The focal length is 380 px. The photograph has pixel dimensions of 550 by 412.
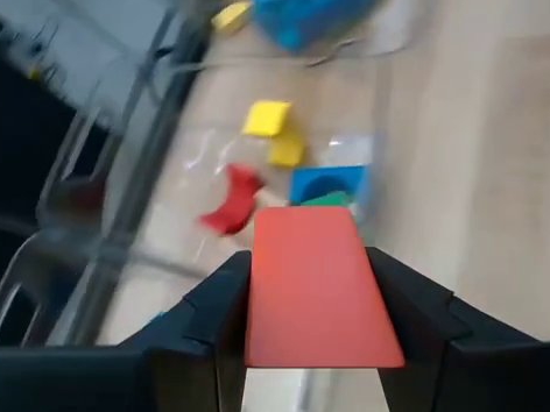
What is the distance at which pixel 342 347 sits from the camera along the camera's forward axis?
0.075 metres

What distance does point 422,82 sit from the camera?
333mm

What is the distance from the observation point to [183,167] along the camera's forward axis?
40.2 cm

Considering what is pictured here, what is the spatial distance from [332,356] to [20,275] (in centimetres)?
31.1

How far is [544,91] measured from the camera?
0.292 metres

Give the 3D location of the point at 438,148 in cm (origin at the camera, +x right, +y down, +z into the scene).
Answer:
(13.2, -4.7, 30.7)

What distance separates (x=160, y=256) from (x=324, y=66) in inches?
9.86

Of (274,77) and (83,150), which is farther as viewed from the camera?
(274,77)

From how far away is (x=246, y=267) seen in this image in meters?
0.093

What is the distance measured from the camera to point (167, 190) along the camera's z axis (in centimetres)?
39.9

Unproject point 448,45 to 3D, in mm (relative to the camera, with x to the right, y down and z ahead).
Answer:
(153, -142, 336)

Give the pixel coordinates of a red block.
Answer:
(316, 285)

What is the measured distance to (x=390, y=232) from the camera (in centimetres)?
29.8

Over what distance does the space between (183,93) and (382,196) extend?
0.260 m

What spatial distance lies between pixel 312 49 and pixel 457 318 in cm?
37.2

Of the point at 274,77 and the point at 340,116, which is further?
the point at 274,77

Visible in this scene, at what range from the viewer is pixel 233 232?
323mm

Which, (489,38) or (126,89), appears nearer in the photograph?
(489,38)
